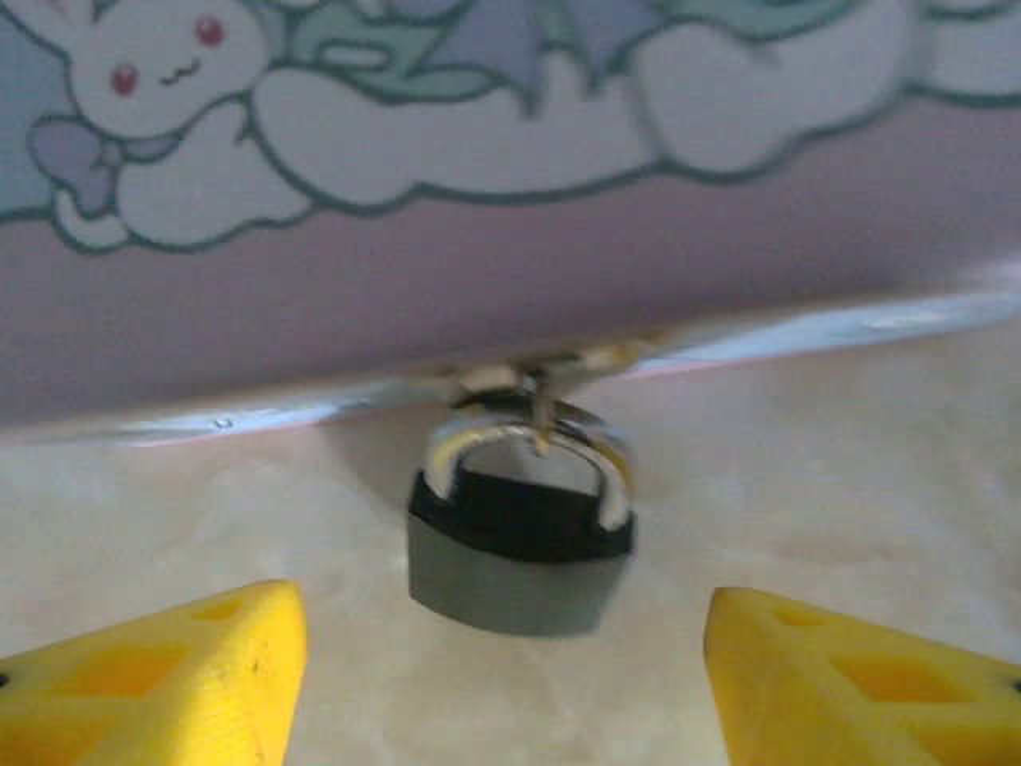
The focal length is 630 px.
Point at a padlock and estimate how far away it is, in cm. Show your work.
Position in the image: (512, 557)
Opposite edges: (411, 494), (633, 538)
Span in pixels = √((633 - 411)² + (538 - 494)²) = 226 px
Actual span ≈ 3.1 cm
Depth = focal length · actual span / span in pixels = 630 · 3.1 / 226 = 8.6 cm
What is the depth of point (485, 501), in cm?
8.6
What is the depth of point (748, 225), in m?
0.04
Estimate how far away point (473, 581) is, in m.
0.09
